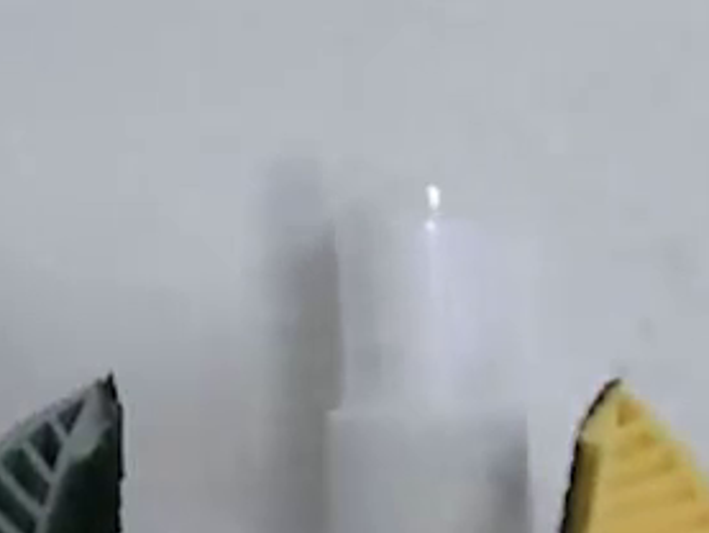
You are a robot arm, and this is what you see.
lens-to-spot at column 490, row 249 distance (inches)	6
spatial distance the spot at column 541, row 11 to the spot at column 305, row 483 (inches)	3
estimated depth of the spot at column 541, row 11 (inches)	6
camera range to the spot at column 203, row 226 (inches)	6
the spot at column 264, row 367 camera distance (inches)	6
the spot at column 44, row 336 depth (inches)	6
